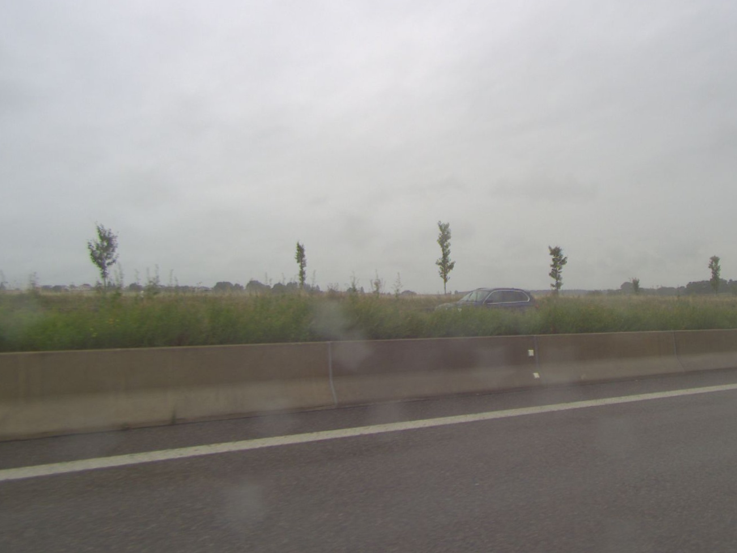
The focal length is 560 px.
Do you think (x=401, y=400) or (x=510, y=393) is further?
(x=510, y=393)

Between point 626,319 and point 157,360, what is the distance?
8.35 m

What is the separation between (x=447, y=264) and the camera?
1470 inches

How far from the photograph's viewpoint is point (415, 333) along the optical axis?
845cm

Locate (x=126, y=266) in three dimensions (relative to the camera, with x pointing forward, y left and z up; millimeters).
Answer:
(7134, 2949, 118)

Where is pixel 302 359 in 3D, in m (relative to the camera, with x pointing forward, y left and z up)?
(7.09, 0.82, -1.01)

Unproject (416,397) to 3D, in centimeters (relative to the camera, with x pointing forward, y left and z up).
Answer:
(756, -67, -159)

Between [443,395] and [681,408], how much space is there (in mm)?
3029

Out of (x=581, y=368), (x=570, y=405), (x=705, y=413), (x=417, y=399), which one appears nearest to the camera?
(x=705, y=413)

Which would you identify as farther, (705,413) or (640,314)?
(640,314)

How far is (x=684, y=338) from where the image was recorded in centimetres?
1042

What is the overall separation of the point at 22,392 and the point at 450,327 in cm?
545

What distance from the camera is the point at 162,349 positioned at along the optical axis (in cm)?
639

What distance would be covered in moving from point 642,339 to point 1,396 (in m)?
9.54

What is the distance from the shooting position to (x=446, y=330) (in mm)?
8564

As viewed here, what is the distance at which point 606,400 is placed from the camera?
23.9 feet

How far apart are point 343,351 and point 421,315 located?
1745 mm

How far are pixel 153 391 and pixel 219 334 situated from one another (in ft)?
3.33

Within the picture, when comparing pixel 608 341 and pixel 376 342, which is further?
pixel 608 341

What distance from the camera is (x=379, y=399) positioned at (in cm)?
722

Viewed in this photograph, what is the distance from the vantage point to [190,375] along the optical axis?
6.44 m

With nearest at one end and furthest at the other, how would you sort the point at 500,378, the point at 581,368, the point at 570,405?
1. the point at 570,405
2. the point at 500,378
3. the point at 581,368

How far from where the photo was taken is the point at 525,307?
972cm
